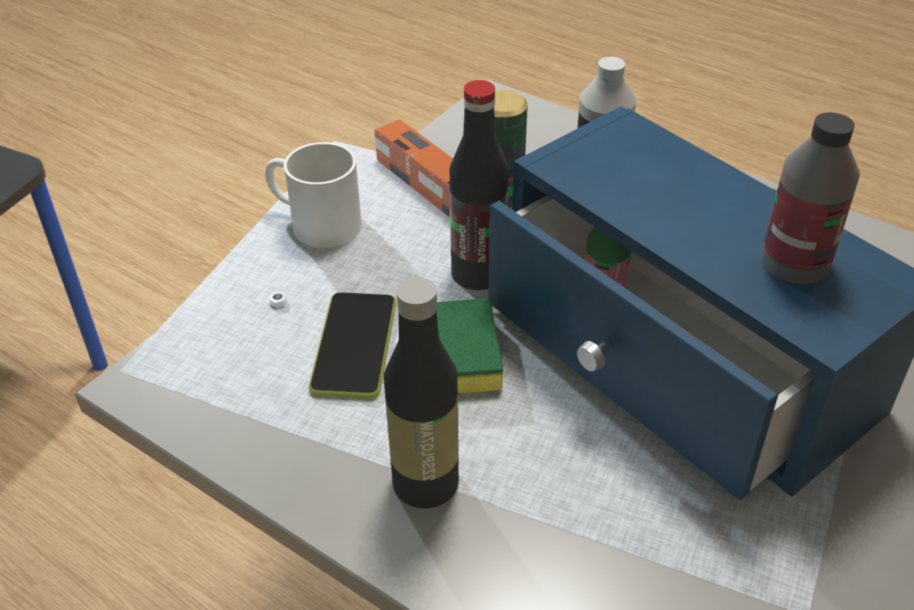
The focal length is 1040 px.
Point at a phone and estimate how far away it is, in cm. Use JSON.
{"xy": [353, 346], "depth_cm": 104.4}
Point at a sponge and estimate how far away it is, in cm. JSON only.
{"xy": [471, 343], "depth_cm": 101.3}
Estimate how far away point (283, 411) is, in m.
0.99
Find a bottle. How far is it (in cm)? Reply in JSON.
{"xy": [421, 402], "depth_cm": 81.4}
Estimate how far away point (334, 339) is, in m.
1.05
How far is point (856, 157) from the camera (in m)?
2.44
